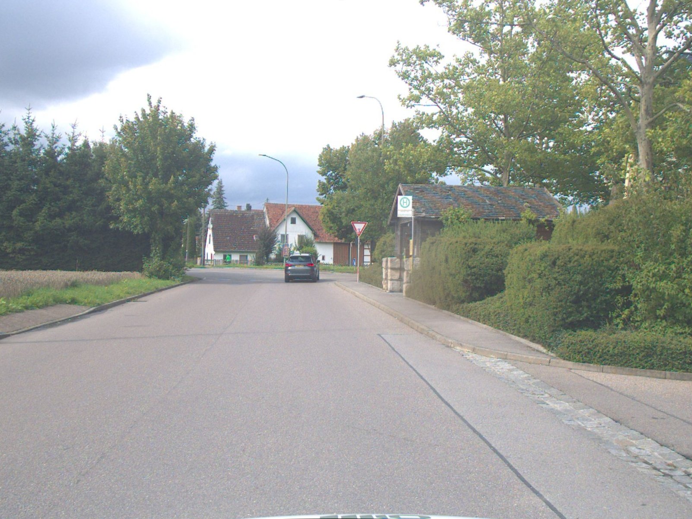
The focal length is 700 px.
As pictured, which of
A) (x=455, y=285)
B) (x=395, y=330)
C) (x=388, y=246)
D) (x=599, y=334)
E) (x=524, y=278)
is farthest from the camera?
(x=388, y=246)

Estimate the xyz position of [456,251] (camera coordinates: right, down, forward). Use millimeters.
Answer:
(2538, -180, 16064)

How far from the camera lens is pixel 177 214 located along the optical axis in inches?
1532

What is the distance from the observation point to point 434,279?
60.9ft

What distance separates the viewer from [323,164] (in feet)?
179

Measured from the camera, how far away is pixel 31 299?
17701 mm

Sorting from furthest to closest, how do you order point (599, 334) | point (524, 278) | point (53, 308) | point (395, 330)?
point (53, 308)
point (395, 330)
point (524, 278)
point (599, 334)

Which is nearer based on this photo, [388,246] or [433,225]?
[433,225]

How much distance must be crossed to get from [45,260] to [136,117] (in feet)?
31.4

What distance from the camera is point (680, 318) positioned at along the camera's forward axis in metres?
9.54

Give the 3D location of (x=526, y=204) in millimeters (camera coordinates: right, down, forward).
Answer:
(5986, -1744, 23192)

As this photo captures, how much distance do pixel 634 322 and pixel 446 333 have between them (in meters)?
3.88

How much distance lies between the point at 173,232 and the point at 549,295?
29.7 meters

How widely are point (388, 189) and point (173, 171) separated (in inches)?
457

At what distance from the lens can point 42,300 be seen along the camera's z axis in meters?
18.0

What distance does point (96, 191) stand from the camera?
41127mm

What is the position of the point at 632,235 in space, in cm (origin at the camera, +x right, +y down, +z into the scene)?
(390, -31, 953)

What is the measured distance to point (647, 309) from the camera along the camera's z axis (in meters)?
9.73

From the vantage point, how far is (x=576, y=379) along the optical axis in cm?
878

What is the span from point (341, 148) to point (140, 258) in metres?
19.4

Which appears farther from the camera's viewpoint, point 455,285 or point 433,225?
point 433,225

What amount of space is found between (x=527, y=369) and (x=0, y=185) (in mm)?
37463

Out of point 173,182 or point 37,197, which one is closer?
point 173,182
